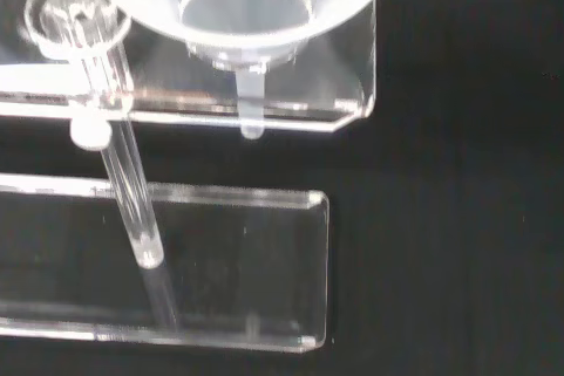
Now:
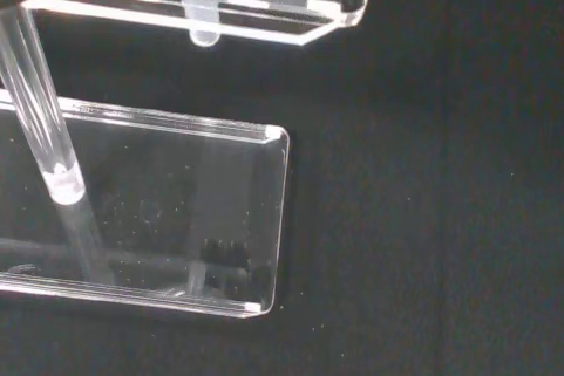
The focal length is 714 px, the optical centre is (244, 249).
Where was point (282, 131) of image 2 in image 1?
[322, 196]
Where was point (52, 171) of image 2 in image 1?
[139, 241]
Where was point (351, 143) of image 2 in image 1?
[380, 201]
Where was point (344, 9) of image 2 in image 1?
[359, 105]
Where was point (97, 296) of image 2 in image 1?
[179, 340]
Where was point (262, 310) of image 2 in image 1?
[316, 344]
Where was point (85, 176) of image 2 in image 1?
[163, 243]
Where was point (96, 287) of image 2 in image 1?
[177, 333]
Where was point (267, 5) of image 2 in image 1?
[302, 106]
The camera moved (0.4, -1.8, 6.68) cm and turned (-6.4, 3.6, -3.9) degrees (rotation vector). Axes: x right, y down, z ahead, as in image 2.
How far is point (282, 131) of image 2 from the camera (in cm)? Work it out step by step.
In image 1: (322, 196)
Lens distortion: small
Corrected for the turn = (322, 196) rotated by (6.4, -3.6, 3.9) degrees = (284, 119)
Parallax in y = 119 − 131 = -12 px
Pixels from centre = 119 − 249 = -130 px
Depth = (focal length × move down − pixels from centre × move ahead) ÷ parallax = (714 × (-1.8) − (-130) × 6.68) ÷ (-12) = (-1285.2 − (-868.4)) ÷ (-12) = -416.8 ÷ (-12) = 34.7 cm
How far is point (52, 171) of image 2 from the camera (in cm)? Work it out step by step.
In image 1: (139, 241)
Lens distortion: small
Corrected for the turn = (139, 241) rotated by (6.4, -3.6, 3.9) degrees = (95, 151)
Parallax in x = 95 − 52 = 43 px
Pixels from centre = 95 − 244 = -149 px
Depth = (focal length × move right − pixels from centre × move ahead) ÷ parallax = (714 × 0.4 − (-149) × 6.68) ÷ 43 = (285.6 − (-995.32)) ÷ 43 = 1280.92 ÷ 43 = 29.8 cm
